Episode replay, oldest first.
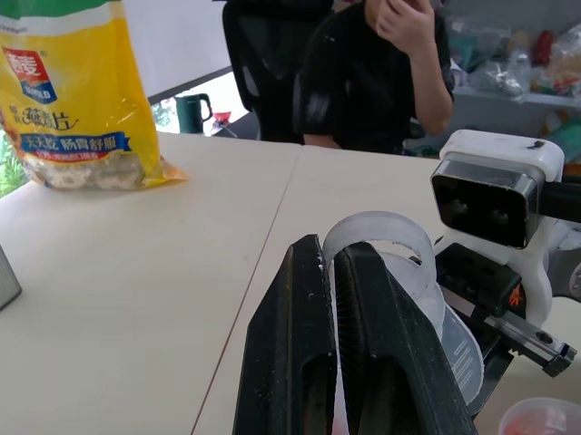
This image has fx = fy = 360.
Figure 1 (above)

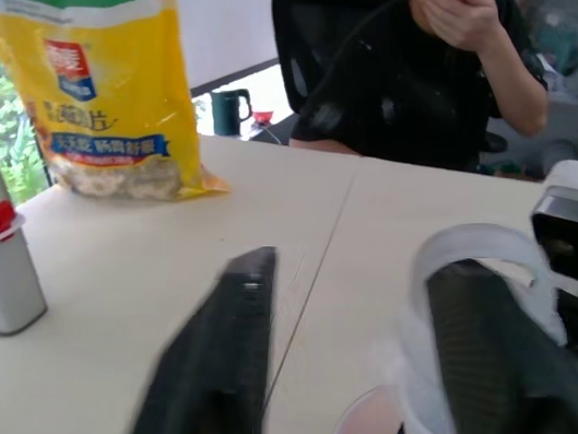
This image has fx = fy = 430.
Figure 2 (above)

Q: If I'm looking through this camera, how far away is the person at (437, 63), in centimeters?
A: 86.3 cm
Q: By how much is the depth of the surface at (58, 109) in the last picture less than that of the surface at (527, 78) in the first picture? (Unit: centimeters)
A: 84.2 cm
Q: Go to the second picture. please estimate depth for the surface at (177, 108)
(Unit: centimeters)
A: 49.8 cm
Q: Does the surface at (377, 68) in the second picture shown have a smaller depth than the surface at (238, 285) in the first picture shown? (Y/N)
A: N
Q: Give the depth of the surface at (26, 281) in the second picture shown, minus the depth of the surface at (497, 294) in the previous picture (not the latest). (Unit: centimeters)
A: 19.8 cm
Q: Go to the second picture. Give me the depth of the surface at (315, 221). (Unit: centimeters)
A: 52.8 cm
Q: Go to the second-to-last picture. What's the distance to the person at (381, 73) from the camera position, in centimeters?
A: 87.3 cm
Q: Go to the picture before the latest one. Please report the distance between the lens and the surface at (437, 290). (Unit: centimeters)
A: 10.1 cm
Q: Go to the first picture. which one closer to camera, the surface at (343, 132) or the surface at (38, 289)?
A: the surface at (38, 289)
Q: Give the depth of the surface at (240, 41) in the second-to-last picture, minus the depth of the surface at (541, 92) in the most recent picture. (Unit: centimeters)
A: 20.0 cm
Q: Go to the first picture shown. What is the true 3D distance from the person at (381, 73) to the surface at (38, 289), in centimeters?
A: 82.6 cm
